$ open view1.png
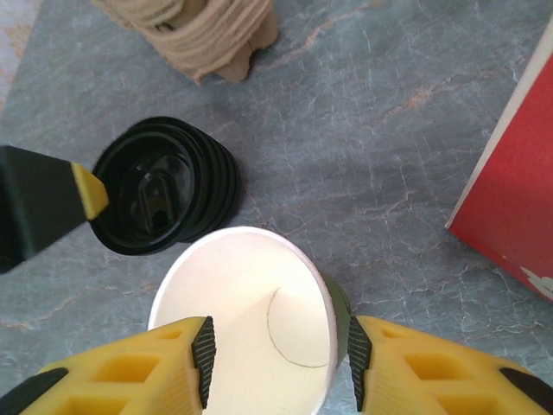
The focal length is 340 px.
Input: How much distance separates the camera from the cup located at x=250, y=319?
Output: 22.2 centimeters
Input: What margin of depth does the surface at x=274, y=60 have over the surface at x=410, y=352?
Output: 23.7 centimeters
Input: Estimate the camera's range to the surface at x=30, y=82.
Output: 45.9 centimeters
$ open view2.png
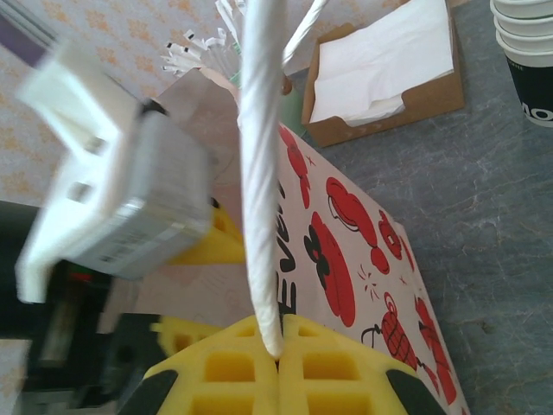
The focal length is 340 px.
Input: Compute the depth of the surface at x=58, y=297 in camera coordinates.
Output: 12.7 centimeters
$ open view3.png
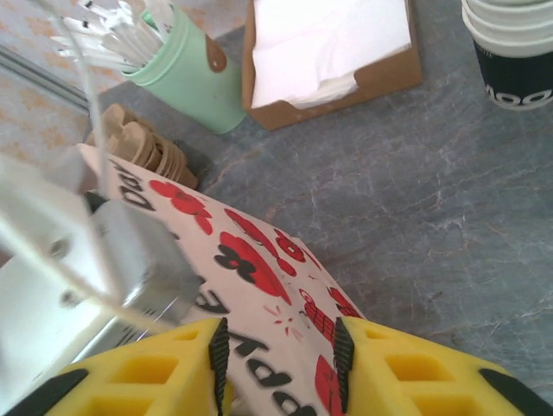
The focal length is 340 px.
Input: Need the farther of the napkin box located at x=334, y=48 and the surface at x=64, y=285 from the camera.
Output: the napkin box located at x=334, y=48
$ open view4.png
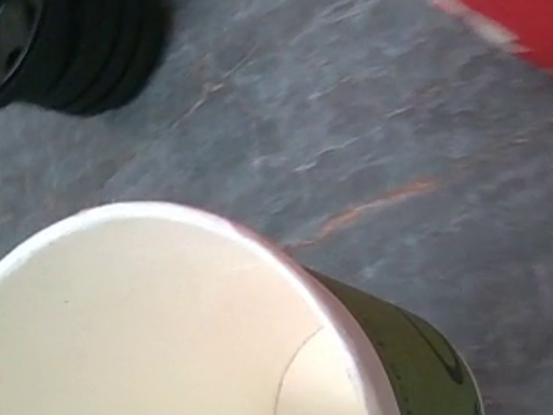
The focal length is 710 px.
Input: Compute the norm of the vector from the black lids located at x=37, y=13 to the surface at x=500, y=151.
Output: 20.3 centimeters
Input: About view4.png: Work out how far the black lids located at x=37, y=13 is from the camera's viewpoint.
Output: 31.9 centimeters
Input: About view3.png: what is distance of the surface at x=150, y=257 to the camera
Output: 9.7 centimeters
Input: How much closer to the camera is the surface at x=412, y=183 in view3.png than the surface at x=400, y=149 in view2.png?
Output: 9.7 centimeters
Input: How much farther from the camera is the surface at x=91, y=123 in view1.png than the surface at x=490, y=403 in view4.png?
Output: 15.8 centimeters
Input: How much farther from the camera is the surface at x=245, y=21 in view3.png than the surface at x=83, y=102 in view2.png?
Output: 48.0 centimeters
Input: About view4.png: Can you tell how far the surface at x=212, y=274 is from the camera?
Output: 14.3 centimeters
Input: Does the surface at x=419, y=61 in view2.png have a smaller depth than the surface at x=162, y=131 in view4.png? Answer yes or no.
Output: no
